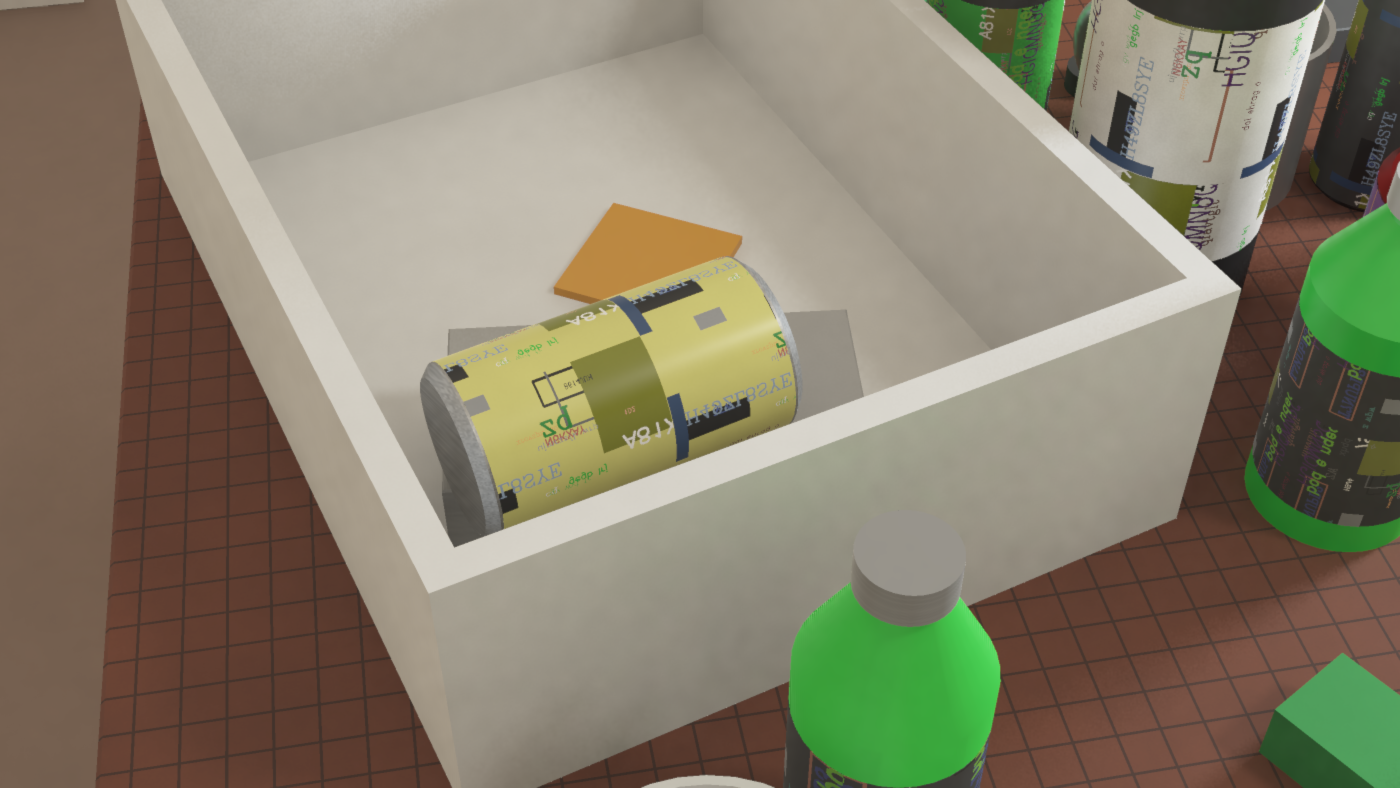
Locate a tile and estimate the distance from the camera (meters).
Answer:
[639,253], 0.805 meters

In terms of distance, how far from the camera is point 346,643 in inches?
25.87

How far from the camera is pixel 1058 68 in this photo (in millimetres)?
923

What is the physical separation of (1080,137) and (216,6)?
0.388 metres

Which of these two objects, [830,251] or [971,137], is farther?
[830,251]

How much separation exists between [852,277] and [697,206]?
0.087 meters

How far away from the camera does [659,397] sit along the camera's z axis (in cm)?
60.1

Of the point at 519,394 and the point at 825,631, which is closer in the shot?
the point at 825,631

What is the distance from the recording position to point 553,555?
536 mm

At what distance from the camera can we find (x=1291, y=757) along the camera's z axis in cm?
61.0

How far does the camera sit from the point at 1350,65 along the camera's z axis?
800mm

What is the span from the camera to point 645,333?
1.984 feet

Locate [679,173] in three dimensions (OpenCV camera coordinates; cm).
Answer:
(-1.0, -10.6, 85.5)

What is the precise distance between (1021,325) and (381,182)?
0.316m

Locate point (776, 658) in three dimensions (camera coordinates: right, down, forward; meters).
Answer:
(0.027, 0.094, 0.631)

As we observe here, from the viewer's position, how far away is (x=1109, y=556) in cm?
68.7

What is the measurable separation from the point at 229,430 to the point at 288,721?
15.3cm

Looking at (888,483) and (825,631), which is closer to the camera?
(825,631)
